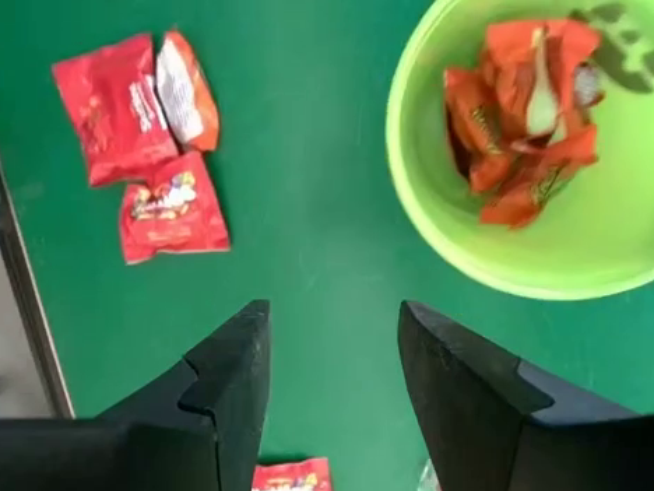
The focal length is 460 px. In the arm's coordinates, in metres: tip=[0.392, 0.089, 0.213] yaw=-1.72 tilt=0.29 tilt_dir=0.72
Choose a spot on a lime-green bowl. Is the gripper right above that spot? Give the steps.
Lime-green bowl: pixel (642, 210)
Spot straight below the gripper: (390, 225)
Error right in the image: about 0.121 m
Error up in the image: about 0.019 m
Image right, in the arm's axes = (cos(yaw), sin(yaw)) = (cos(-1.72), sin(-1.72)) = (-0.149, -0.989)
Image up, in the arm's axes = (-sin(yaw), cos(yaw)) = (0.989, -0.149)
Move = error right * image right + error up * image up = 0.121 * (-0.149, -0.989) + 0.019 * (0.989, -0.149) = (0.001, -0.122) m
New position = tip + move = (0.392, 0.089) + (0.001, -0.122) = (0.393, -0.033) m
Distance to move = sqrt(0.001^2 + (-0.122)^2) = 0.122 m
Lined up (within 0.02 m)? 0.122 >= 0.02, so no
